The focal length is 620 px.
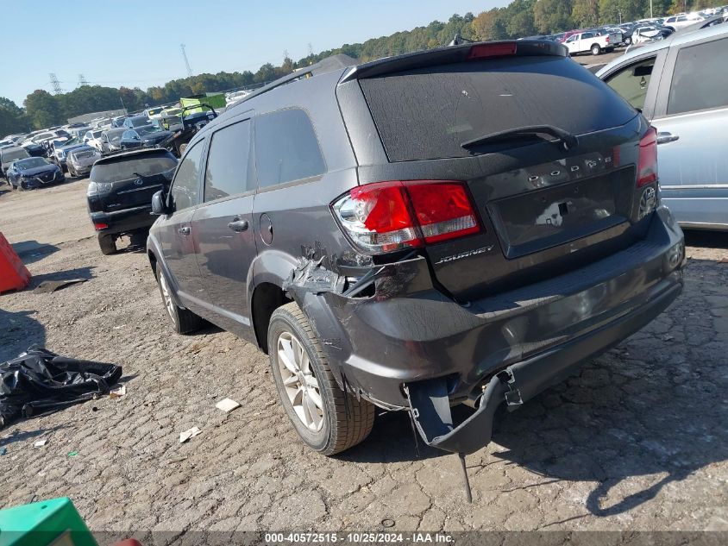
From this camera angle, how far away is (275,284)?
128 inches

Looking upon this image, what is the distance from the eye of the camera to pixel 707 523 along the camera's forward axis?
2397 millimetres

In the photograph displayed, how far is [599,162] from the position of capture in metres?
2.86

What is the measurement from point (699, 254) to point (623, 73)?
1.89m

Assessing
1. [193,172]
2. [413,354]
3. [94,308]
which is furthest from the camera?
[94,308]

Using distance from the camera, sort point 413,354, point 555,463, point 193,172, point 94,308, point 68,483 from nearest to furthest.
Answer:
point 413,354
point 555,463
point 68,483
point 193,172
point 94,308

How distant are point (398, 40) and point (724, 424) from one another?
17.0 feet

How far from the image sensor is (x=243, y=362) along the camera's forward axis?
4.96m

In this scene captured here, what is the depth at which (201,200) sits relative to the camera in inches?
177

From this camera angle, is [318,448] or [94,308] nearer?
[318,448]

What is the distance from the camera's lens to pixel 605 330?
2.76m

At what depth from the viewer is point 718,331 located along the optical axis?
3964 millimetres

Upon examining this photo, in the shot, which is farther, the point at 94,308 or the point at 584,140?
the point at 94,308

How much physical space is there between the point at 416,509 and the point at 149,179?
31.9 feet

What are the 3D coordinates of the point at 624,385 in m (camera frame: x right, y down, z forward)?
(1.48, 0.64, 3.51)

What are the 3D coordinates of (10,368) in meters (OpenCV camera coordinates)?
(-2.82, 0.76, 4.93)

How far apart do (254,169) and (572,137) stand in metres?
1.82

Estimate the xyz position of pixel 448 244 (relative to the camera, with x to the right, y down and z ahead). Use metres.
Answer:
(0.34, -0.12, 2.51)

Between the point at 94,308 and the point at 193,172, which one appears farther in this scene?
the point at 94,308

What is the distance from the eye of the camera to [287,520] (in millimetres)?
2906

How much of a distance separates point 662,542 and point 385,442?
1458mm

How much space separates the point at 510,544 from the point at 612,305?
1.13 metres

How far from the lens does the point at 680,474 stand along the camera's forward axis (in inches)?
106
